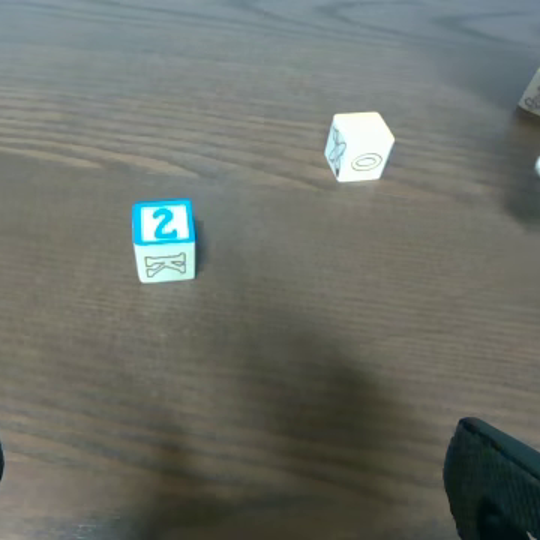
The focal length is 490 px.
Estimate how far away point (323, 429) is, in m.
0.21
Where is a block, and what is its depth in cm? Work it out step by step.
Location: (360, 141)
Edge pixels: (359, 113), (359, 180)
Span in pixels = 180 - 113 = 67 px
Physical span ≈ 4.1 cm
Depth = focal length × physical span / span in pixels = 490 × 4.1 / 67 = 30.0 cm
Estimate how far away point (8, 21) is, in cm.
42.3
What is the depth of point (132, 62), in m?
0.39
